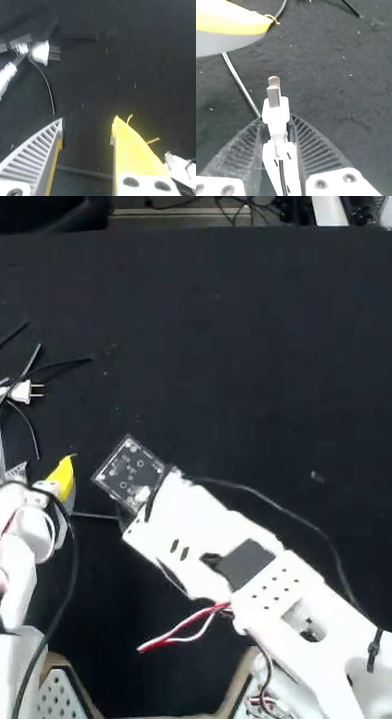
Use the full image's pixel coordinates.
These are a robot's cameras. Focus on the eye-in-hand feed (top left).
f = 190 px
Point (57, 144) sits 107 mm from the camera.
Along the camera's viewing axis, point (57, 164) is 179 mm out.
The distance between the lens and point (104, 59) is 257 mm.
